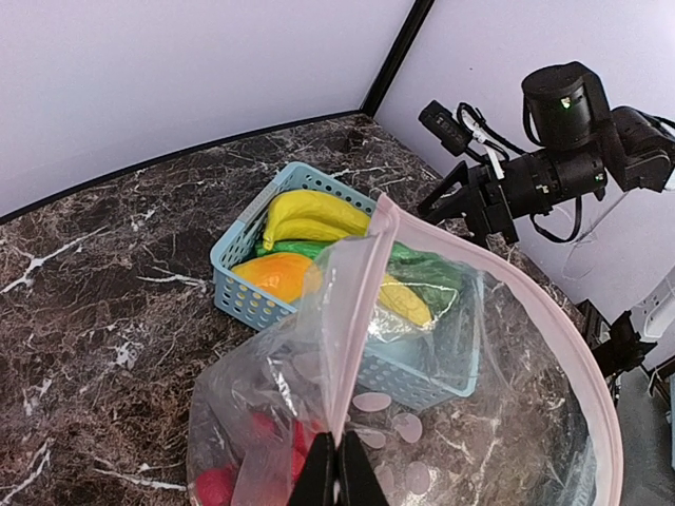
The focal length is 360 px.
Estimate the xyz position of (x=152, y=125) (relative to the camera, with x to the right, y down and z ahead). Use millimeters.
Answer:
(-259, -190, 468)

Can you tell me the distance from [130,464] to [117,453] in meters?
0.01

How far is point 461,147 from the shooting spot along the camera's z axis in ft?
1.02

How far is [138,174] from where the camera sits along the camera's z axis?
1.513 feet

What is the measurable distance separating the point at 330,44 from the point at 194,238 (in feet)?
1.50

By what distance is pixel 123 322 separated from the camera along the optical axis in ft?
1.09

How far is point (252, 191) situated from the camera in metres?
0.52

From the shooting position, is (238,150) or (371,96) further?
(371,96)

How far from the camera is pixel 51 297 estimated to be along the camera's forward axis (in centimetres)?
30.9

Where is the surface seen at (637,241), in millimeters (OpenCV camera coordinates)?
(662, -27, 576)

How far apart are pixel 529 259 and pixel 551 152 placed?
1.608ft

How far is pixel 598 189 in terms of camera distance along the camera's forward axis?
0.913 feet

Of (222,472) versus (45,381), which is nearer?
(222,472)

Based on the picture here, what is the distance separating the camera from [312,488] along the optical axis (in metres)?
0.06

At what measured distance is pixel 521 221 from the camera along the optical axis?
0.76 metres

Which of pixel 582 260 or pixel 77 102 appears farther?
pixel 582 260

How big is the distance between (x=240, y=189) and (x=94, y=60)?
277mm
